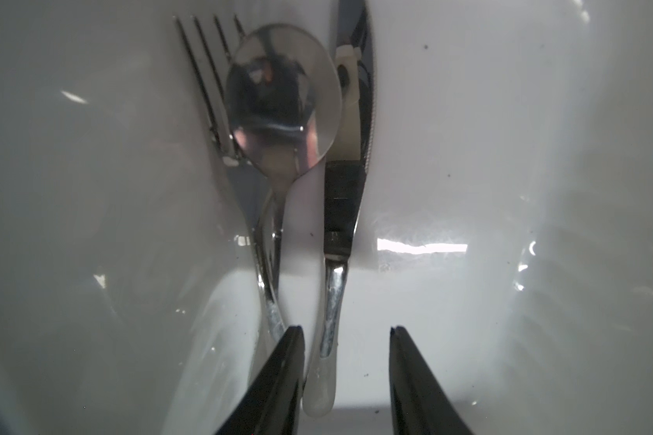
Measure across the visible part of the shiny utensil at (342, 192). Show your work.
Real span: about 1.4 cm
Endpoints: (325, 191), (361, 195)
Span in pixels = sqrt((361 - 325)^2 + (195 - 191)^2) = 36 px
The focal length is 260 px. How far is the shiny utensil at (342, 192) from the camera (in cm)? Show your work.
Distance = focal length * real span / span in pixels = 260 * 1.4 / 36 = 10.1 cm
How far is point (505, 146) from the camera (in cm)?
9.8
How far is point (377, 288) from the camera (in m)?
0.120
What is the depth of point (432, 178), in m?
0.101
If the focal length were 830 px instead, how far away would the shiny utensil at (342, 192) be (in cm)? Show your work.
Distance = focal length * real span / span in pixels = 830 * 1.4 / 36 = 32.3 cm
